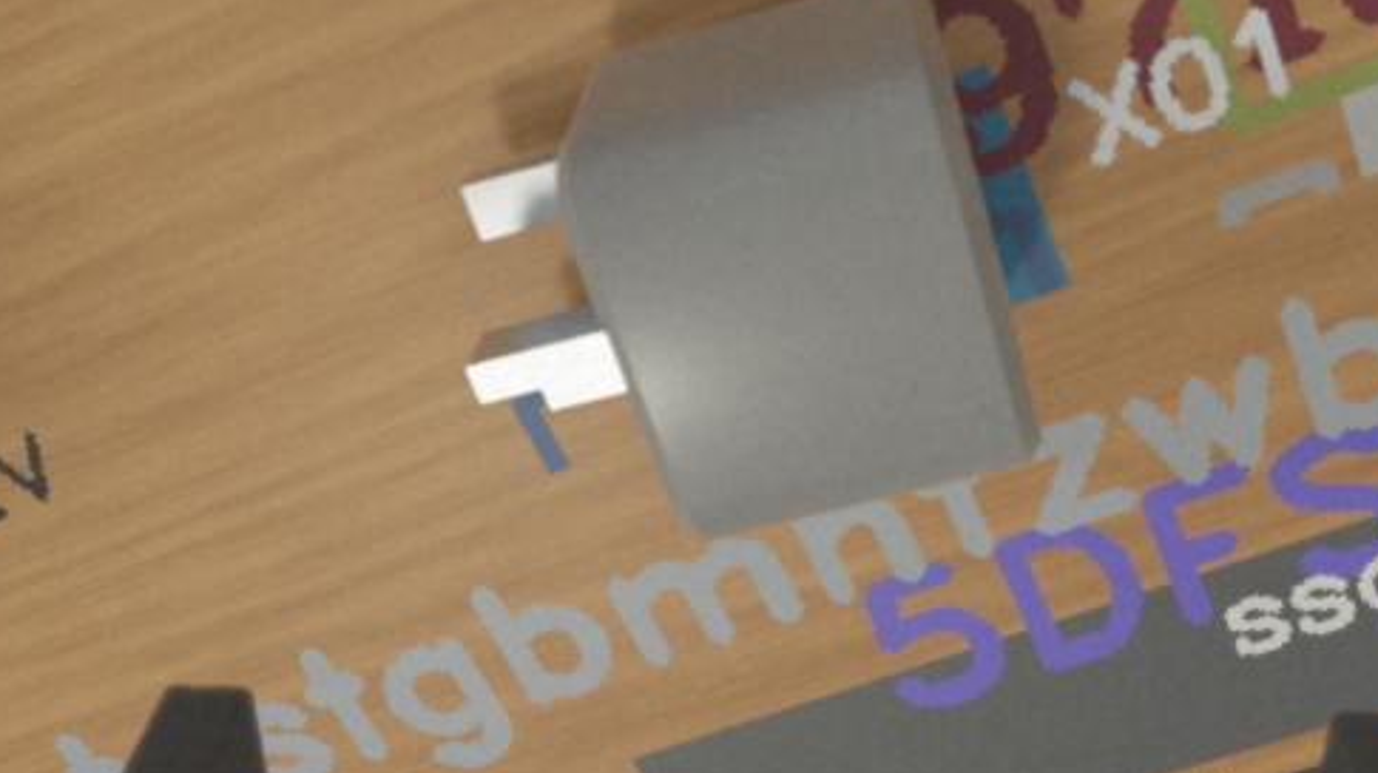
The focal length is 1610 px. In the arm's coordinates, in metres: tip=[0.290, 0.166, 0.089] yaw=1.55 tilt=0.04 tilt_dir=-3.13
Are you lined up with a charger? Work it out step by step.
Charger: at (777, 265)
Going straight down, the gripper lands at: (799, 419)
Error right in the image ≈ -0.002 m
Error up in the image ≈ 0.016 m
Image right, in the arm's axes = (cos(yaw), sin(yaw)) = (cos(1.55), sin(1.55)) = (0.021, 1.000)
Image up, in the arm's axes = (-sin(yaw), cos(yaw)) = (-1.000, 0.021)
Move = error right · image right + error up · image up = -0.002 · (0.021, 1.000) + 0.016 · (-1.000, 0.021) = (-0.016, -0.002) m
New position = tip + move = (0.290, 0.166) + (-0.016, -0.002) = (0.274, 0.164) m
Distance to move = √((-0.016)² + (-0.002)²) = 0.016 m
Lined up (within 0.02 m)? 0.016 < 0.02, so yes
